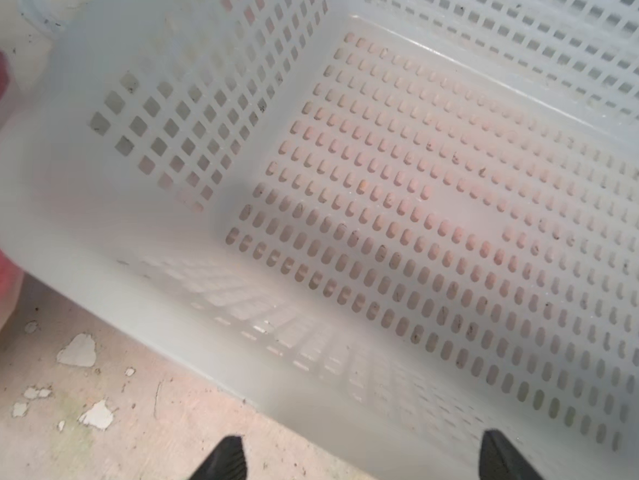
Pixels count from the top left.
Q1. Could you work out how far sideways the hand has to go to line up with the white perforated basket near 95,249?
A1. left by 0.091 meters

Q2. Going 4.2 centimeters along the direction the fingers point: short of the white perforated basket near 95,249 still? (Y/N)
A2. Y

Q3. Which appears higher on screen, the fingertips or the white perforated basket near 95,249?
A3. the white perforated basket near 95,249

